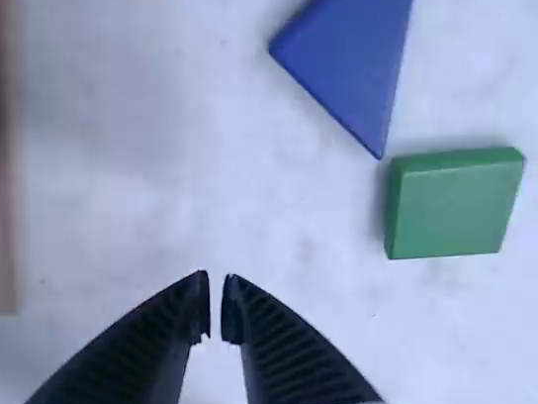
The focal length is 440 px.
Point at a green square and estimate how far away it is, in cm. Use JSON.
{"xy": [450, 202], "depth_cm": 13.3}
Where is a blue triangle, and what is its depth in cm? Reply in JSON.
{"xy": [350, 53], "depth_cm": 11.2}
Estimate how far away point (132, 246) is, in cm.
16.0
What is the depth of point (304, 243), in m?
0.155
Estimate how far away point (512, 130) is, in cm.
12.8
